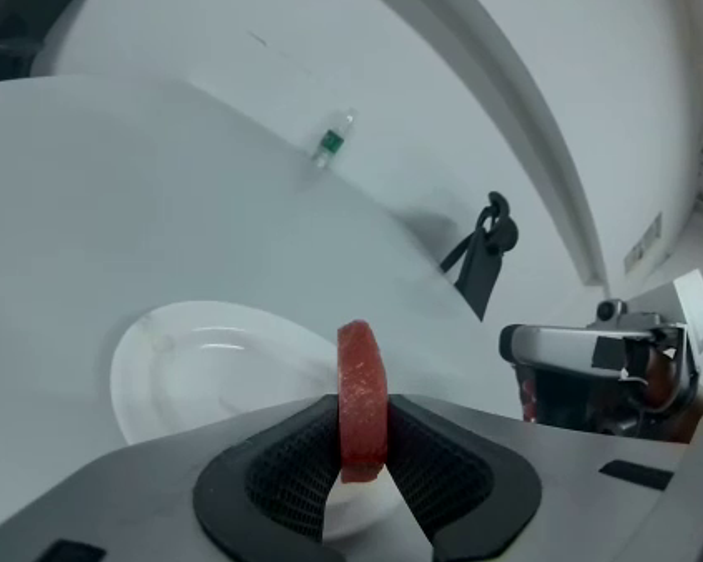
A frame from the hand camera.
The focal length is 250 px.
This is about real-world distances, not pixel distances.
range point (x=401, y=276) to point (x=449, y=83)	77.5 cm.
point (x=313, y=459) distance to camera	8.7 cm.
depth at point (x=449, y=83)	71.2 cm.
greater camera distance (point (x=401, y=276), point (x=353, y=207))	Point (x=353, y=207).
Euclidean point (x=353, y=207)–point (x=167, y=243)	50.0 cm.
